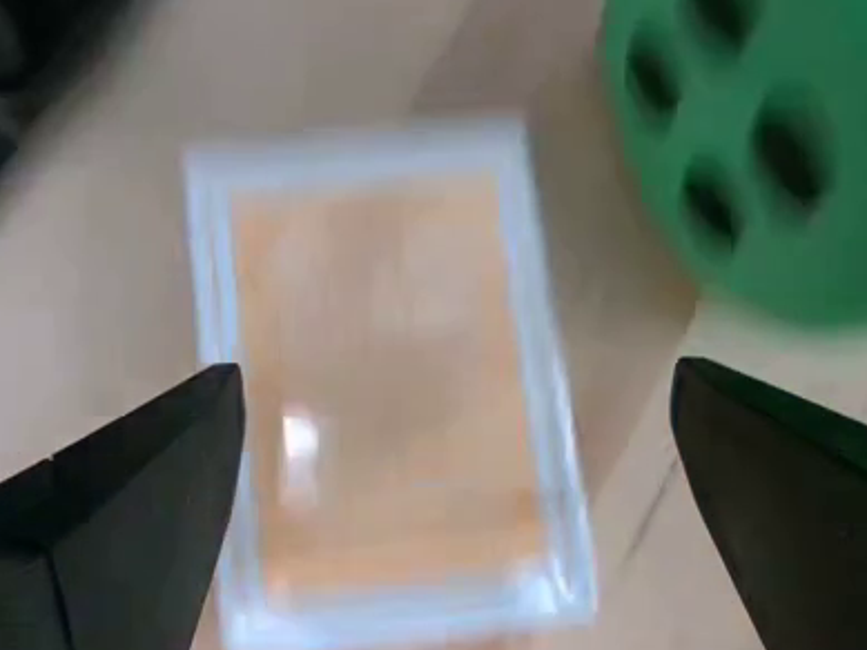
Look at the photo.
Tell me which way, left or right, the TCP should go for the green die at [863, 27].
right

